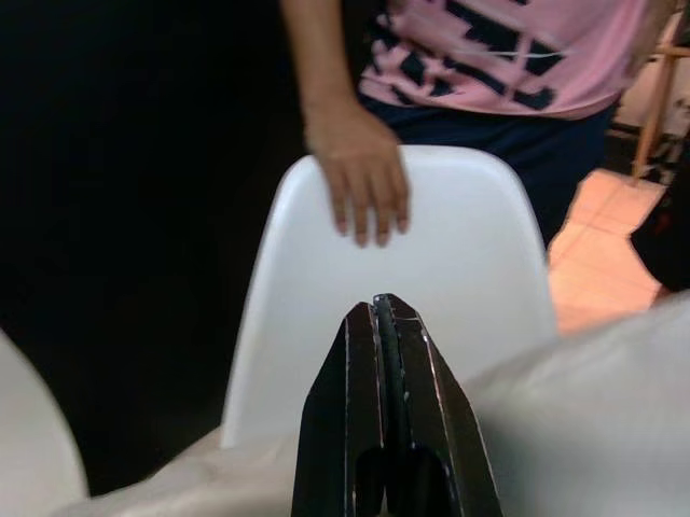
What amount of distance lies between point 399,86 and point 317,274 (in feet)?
0.770

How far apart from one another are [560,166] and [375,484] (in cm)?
53.5

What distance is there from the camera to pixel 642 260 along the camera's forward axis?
0.770 metres

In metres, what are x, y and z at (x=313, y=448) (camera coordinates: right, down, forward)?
(-0.005, 0.030, 0.067)

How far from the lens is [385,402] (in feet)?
0.243

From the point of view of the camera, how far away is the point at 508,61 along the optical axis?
0.439m

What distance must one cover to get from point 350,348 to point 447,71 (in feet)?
1.465

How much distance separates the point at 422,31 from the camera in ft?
1.495

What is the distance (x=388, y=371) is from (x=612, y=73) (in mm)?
534

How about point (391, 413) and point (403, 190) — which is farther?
point (403, 190)

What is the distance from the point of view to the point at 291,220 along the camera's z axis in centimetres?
42.1

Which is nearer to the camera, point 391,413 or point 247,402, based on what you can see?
point 391,413

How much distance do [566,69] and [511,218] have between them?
0.164 meters

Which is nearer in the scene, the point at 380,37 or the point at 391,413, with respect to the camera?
the point at 391,413

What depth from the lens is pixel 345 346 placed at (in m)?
0.083

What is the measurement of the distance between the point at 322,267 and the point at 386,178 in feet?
0.351

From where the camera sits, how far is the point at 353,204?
0.427 metres

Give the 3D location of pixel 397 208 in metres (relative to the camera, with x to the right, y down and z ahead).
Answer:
(0.049, -0.047, 0.440)

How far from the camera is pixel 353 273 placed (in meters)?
0.446

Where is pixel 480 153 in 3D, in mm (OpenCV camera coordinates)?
(136, -106, 454)

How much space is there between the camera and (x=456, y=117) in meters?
0.479
